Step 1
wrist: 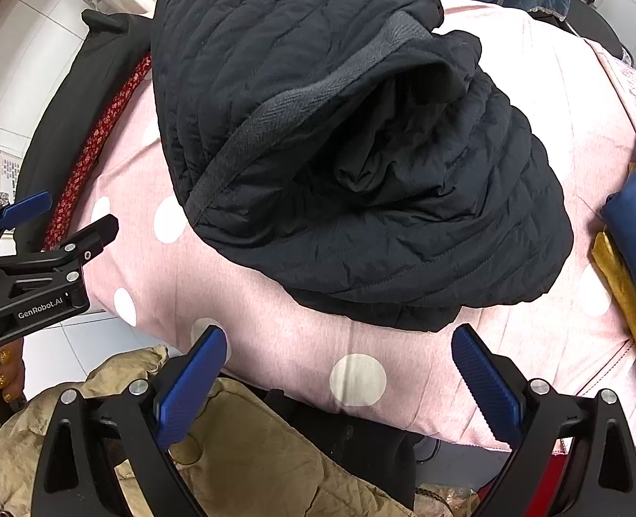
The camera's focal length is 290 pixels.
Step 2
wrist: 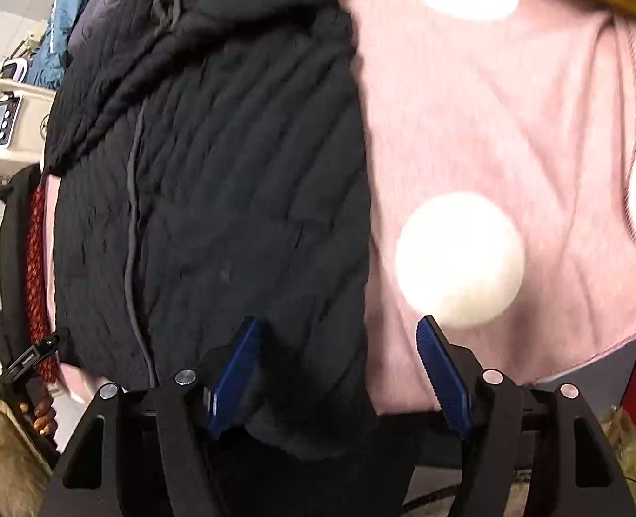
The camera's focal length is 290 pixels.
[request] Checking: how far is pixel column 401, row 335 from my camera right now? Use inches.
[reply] 5.8 inches
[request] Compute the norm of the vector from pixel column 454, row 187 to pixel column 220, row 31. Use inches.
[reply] 8.1 inches
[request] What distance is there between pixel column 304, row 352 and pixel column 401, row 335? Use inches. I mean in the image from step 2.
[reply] 2.1 inches
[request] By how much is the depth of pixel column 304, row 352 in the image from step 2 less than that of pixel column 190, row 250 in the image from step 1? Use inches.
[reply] 8.5 inches
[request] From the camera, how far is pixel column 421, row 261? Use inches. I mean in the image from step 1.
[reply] 6.1 inches
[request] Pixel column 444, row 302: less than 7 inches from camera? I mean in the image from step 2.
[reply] yes
